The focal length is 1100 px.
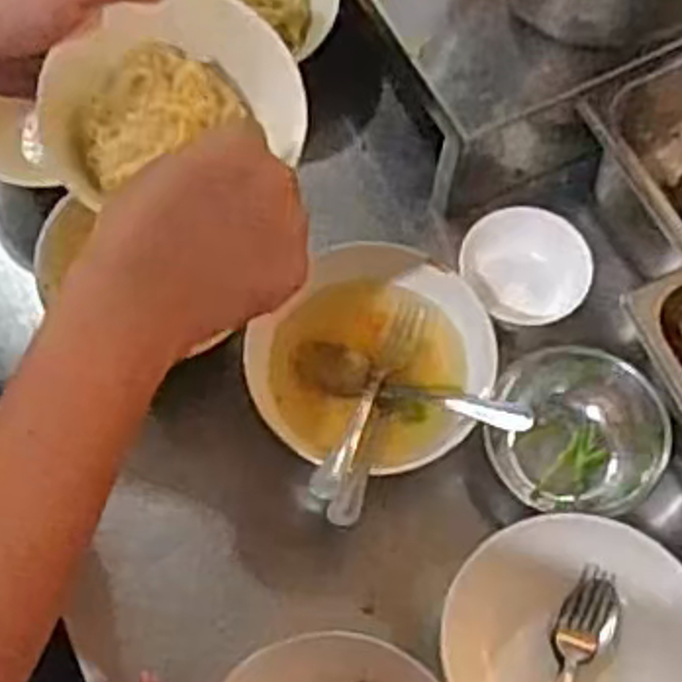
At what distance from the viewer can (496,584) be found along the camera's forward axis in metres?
0.724

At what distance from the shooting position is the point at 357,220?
34.73 inches

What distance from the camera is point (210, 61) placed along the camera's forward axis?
701 millimetres

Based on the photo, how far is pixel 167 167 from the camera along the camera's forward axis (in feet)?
1.593

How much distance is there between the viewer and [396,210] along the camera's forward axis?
0.882m

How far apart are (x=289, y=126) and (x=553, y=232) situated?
236 millimetres

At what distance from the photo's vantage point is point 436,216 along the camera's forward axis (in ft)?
2.858

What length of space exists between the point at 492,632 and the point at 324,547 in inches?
5.14

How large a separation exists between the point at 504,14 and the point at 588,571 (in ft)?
1.310

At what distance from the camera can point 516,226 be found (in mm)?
830

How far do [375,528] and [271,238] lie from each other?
32.3cm

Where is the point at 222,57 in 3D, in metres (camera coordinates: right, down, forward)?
(-0.075, -0.174, 0.701)

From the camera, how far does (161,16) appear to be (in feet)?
2.264

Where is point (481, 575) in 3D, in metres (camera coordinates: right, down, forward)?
(0.092, 0.155, 0.720)

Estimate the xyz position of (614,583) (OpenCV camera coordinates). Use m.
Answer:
(0.182, 0.163, 0.736)

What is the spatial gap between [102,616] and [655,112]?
0.569m

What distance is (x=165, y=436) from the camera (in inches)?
31.17
